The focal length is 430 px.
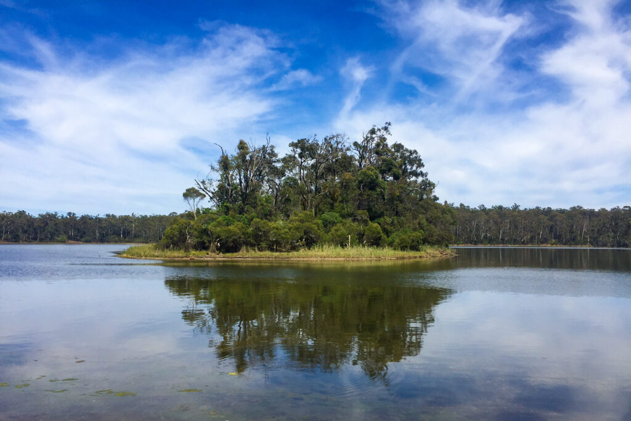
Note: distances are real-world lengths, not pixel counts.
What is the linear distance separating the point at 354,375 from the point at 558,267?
3542 cm

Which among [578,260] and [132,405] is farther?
[578,260]

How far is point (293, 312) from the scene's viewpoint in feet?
45.9

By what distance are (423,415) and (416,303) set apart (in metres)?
10.6

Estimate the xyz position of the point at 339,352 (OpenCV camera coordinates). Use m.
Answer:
(0.52, 3.09, 9.35)

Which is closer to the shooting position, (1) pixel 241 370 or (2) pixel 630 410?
(2) pixel 630 410

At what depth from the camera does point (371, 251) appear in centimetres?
4684

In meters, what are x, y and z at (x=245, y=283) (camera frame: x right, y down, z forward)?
(-3.61, 3.79, 22.20)

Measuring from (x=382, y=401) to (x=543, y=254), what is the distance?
69.9 m

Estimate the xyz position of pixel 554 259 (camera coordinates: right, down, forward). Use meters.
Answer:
(27.88, 5.76, 50.16)

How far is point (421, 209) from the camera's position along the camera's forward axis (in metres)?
66.3

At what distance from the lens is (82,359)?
8.78 meters

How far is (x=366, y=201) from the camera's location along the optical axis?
2192 inches

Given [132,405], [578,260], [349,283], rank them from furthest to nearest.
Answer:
[578,260], [349,283], [132,405]

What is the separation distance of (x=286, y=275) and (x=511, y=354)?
18718 mm

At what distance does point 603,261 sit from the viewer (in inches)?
1884

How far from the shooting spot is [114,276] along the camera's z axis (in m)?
26.0

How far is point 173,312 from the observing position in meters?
14.1

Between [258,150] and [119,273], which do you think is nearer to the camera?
[119,273]

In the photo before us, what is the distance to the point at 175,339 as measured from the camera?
10359 mm

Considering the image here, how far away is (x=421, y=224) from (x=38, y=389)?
5739 centimetres

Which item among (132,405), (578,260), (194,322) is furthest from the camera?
(578,260)

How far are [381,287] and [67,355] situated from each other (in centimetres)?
1489
